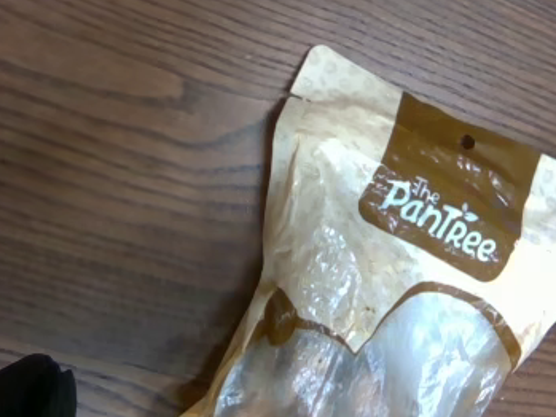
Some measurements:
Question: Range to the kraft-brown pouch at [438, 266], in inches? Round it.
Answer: 8in.

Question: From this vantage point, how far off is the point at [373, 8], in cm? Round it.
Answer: Looks like 22cm.

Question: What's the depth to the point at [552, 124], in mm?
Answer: The point at [552, 124] sits about 234mm away.

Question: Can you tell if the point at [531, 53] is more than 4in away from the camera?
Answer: Yes.

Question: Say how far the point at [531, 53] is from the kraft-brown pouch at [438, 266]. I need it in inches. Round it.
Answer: The distance is about 4in.

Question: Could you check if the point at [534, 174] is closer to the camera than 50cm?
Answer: Yes.

